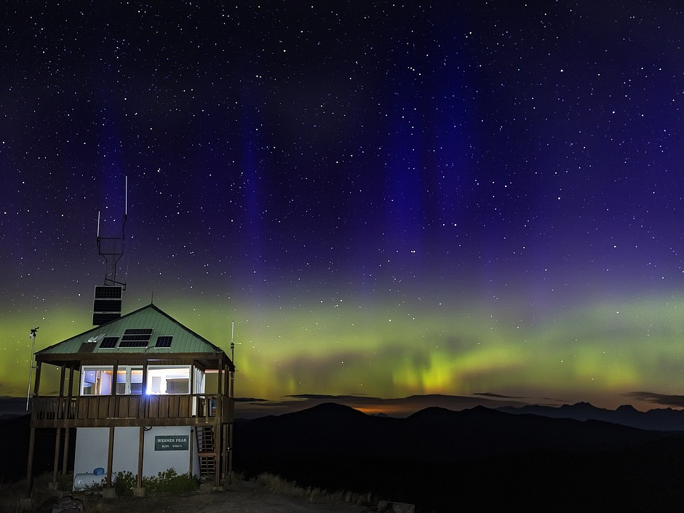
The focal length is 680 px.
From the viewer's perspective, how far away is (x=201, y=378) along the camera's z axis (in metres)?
33.4

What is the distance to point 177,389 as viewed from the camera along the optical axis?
2987 centimetres

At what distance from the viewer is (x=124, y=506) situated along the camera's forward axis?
78.9ft

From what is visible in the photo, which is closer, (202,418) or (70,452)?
(202,418)

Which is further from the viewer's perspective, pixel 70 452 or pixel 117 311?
pixel 70 452

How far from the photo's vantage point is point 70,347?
91.7 feet

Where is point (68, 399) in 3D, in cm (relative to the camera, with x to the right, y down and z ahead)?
(-1106, 578, 2706)

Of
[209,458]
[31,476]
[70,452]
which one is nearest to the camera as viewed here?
[31,476]

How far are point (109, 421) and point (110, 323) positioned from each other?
4.95 m

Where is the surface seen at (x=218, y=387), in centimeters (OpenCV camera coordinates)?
(-511, 542, 2786)

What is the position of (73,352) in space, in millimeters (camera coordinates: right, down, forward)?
(-11043, 3949, 27468)

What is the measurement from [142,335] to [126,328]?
1200 mm

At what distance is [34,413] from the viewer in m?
27.1

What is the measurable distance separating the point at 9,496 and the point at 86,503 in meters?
3.95

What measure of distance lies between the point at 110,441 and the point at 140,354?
357cm

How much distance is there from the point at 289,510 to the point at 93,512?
22.3 ft

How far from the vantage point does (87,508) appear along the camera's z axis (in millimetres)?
23734

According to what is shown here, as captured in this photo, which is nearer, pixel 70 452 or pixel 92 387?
pixel 92 387

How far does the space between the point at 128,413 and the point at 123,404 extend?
0.42 metres

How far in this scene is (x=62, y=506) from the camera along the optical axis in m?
23.1

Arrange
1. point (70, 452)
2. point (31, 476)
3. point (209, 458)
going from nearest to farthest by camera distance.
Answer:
point (31, 476) → point (209, 458) → point (70, 452)

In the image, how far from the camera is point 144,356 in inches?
1075

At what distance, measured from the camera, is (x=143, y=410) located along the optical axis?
26.9 metres
